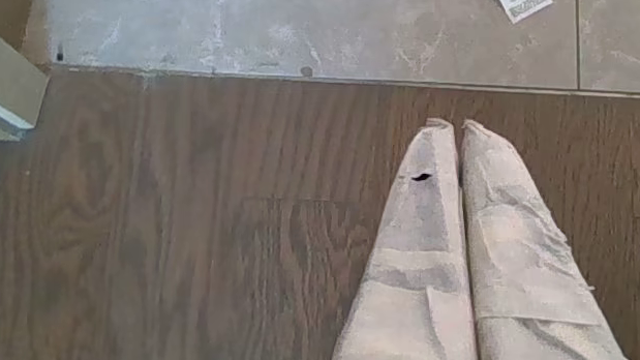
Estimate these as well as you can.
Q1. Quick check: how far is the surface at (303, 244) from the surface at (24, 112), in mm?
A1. 307 millimeters

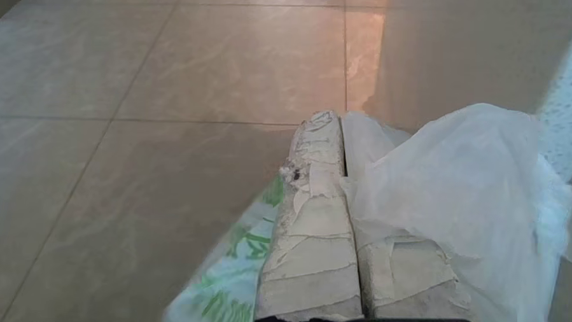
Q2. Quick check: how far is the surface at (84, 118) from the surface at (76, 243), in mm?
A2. 387 millimeters

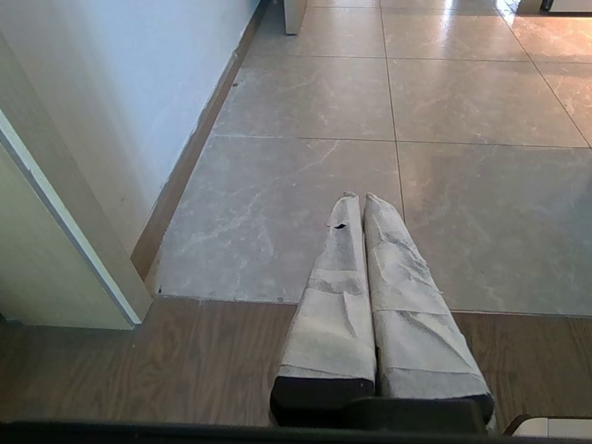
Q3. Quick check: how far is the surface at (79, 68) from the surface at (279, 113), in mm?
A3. 766 millimeters

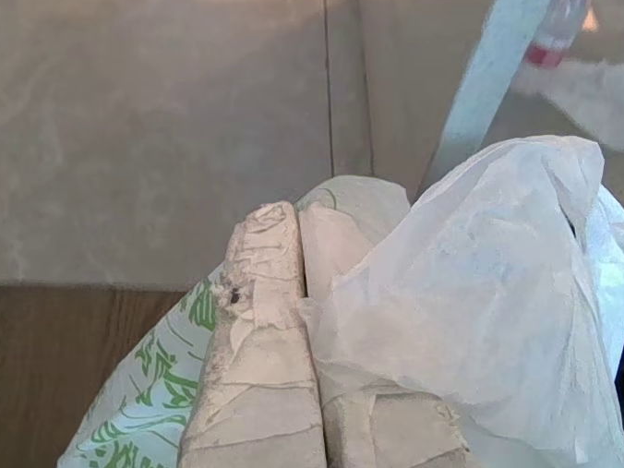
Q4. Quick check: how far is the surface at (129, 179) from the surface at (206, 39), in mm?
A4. 320 millimeters

